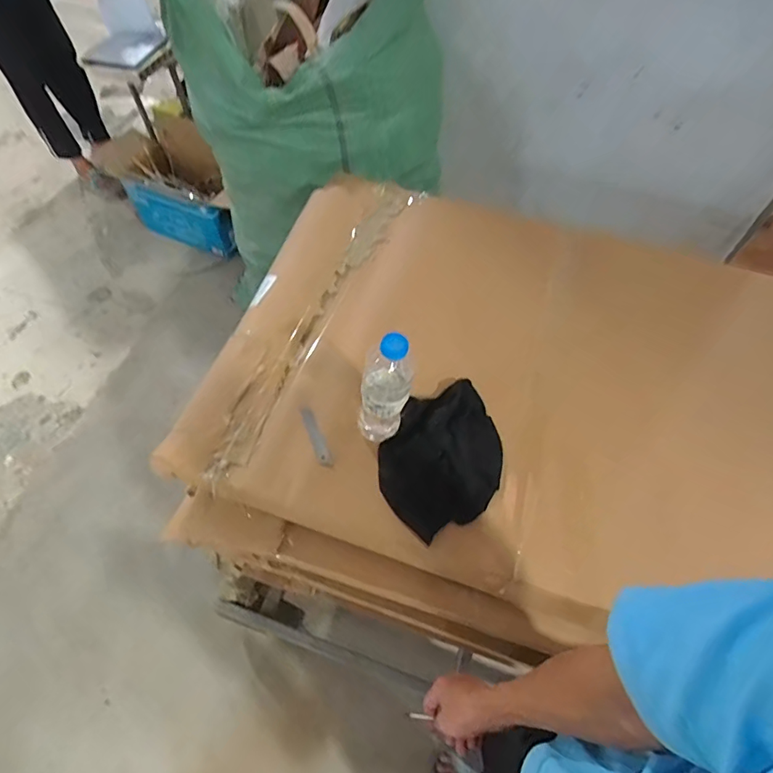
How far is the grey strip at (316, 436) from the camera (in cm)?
70.5
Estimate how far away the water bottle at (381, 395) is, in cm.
63.1
